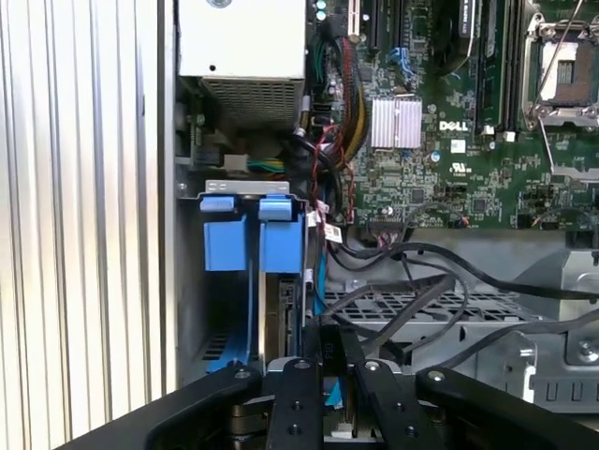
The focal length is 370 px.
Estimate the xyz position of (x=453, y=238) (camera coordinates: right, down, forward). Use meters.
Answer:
(0.149, 0.008, 0.356)

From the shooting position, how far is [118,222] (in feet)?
1.143

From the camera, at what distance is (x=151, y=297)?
354 mm

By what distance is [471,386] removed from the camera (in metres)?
0.098

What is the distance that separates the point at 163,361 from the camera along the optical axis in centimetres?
19.0

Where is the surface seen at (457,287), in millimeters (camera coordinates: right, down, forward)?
(150, 54, 351)

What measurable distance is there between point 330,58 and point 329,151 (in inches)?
3.92

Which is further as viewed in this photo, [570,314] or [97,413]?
[97,413]

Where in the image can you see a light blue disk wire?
(320, 282)

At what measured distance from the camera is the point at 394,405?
0.287ft

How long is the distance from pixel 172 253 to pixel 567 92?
0.370 metres

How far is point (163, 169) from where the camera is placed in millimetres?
183

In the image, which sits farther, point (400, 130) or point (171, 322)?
point (400, 130)

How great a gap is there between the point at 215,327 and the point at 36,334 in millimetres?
186

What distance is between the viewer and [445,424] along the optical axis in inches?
3.80

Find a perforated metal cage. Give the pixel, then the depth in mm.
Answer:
(483,307), 301 mm

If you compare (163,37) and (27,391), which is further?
(27,391)

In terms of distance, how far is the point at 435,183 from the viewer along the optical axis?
33.8 cm
